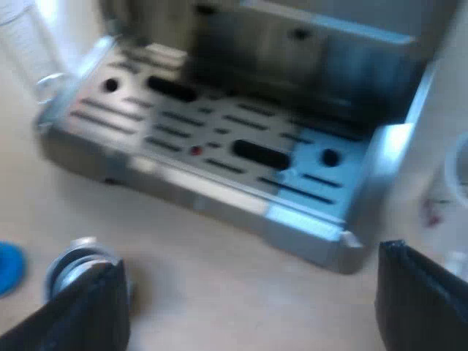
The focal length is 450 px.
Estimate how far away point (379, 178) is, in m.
0.366
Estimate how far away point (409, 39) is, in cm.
32.2
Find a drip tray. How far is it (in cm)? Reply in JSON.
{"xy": [275, 171], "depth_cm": 37.4}
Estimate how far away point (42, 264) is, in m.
0.411
